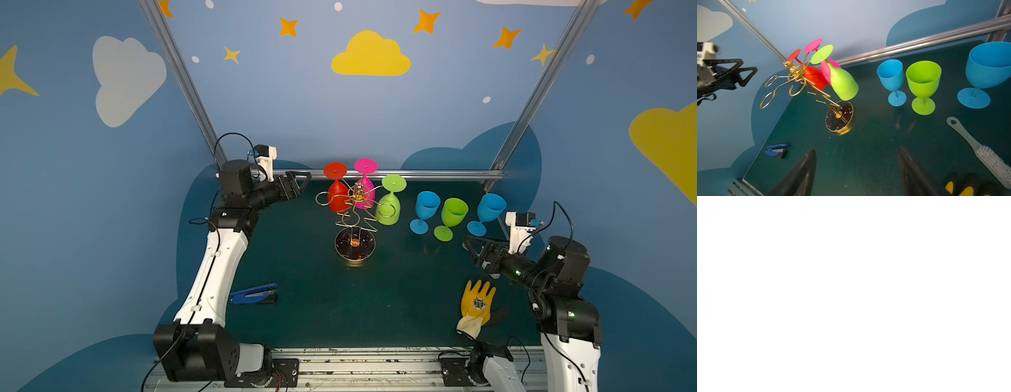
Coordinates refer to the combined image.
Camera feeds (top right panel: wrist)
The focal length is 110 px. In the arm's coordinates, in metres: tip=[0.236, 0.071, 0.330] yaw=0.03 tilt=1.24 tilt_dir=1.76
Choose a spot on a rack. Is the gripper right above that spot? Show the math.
Rack: at (838, 117)
Where the gripper would land: (901, 183)
Gap right in the image ≈ -0.220 m
Gap up in the image ≈ 0.241 m
Image right, in the arm's axes = (cos(yaw), sin(yaw)) = (cos(0.03), sin(0.03)) = (1.000, 0.030)
Image up, in the arm's axes = (-sin(yaw), cos(yaw)) = (-0.030, 1.000)
Move = gap right * image right + gap up * image up = -0.220 * (1.000, 0.030) + 0.241 * (-0.030, 1.000) = (-0.227, 0.234) m
New position = tip + move = (0.236, 0.071) + (-0.227, 0.234) = (0.009, 0.305) m
Length of the move = sqrt((-0.227)^2 + 0.234^2) = 0.326 m
Lined up (within 0.02 m)? 0.326 >= 0.02, so no
